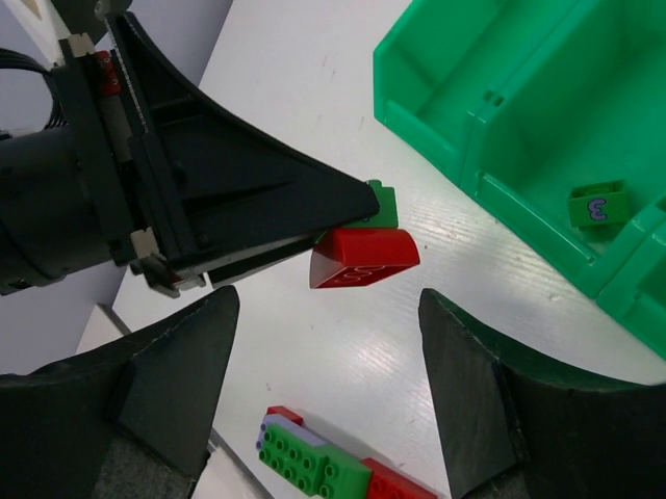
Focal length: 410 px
**Question:** After turning this image a quarter turn counterclockwise, is the green brick located at (597, 205) below or above the red lego located at (352, 257)?
**Answer:** Above

**Question:** From the camera's view, does putting your hand on the right side of the green brick located at (597, 205) and pushing move the green brick located at (597, 205) toward the red lego located at (352, 257)?
**Answer:** Yes

**Question:** If the two objects were actually the same size, which would look bigger in the image, the red lego located at (352, 257) or the green brick located at (597, 205)?
**Answer:** The red lego

